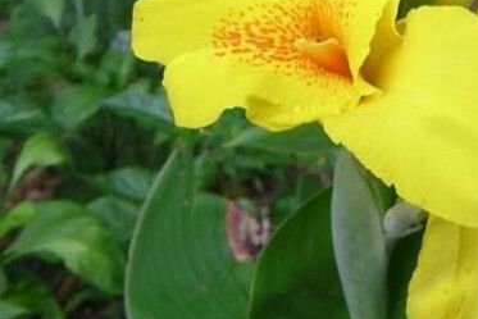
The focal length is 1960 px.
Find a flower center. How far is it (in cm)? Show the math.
Position in the image: (326, 54)
Edges: (295, 40), (351, 73)
Size in pixels = √((351 − 295)² + (73 − 40)²) = 65 px
Real size ≈ 2.2 cm
Depth = focal length × real size ÷ size in pixels = 1960 × 2.2 ÷ 65 = 66.3 cm
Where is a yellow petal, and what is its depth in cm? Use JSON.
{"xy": [461, 124], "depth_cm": 61.3}
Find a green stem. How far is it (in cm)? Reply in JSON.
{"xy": [359, 254], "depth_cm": 72.7}
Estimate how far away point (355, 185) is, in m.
0.703
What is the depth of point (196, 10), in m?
0.660
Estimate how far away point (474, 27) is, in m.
0.633
